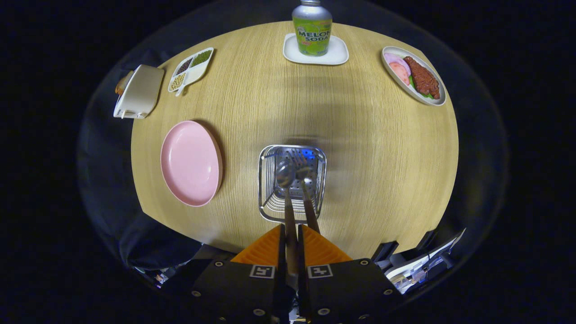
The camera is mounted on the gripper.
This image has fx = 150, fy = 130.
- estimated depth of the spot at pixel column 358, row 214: 26 cm.
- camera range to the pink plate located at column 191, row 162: 28 cm.
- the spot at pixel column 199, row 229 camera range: 33 cm.
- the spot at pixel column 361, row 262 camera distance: 6 cm.
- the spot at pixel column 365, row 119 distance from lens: 23 cm.
